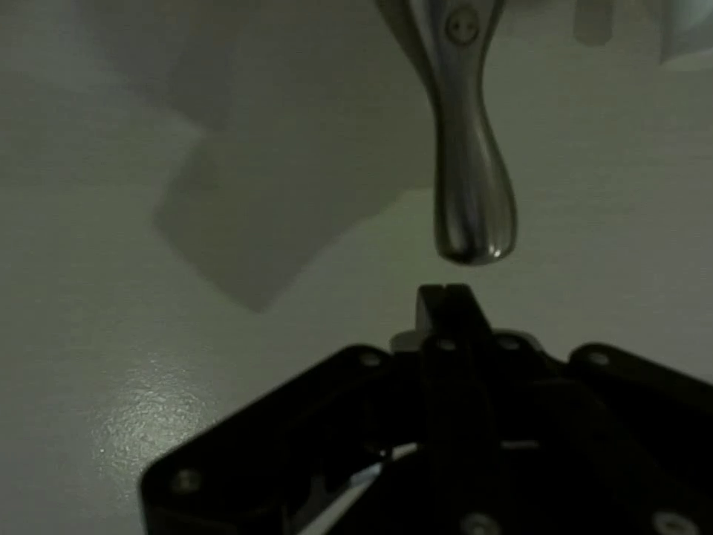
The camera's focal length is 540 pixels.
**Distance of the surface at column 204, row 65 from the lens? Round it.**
26 cm.

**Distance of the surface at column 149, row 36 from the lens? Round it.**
25 cm.

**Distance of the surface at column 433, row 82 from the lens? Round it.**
16 cm.

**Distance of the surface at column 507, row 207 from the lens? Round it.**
16 cm.

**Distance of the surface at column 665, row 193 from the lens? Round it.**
33 cm.

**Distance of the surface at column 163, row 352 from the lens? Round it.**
27 cm.

